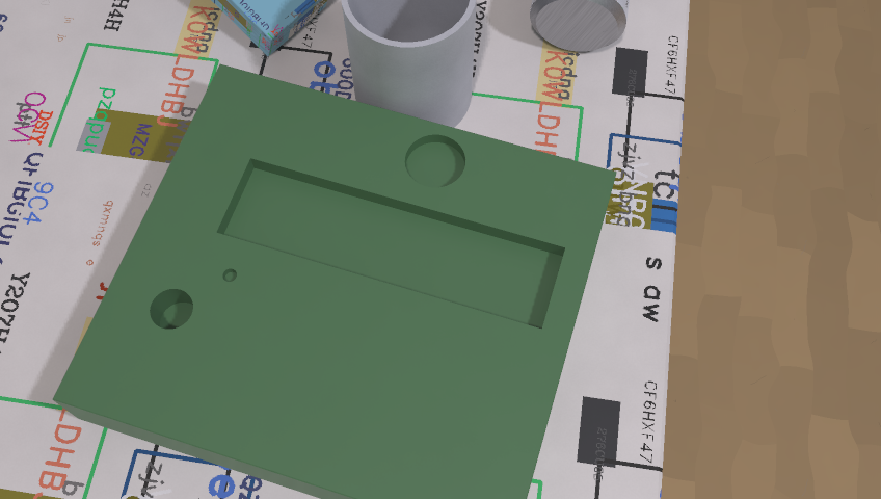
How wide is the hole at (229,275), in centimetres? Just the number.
0.7
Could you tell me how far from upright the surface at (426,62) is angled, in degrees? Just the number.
0
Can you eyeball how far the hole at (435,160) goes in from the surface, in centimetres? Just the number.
0.8
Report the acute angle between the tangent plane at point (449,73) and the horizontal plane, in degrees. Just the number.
90
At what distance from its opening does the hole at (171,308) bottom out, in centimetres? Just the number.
1.8
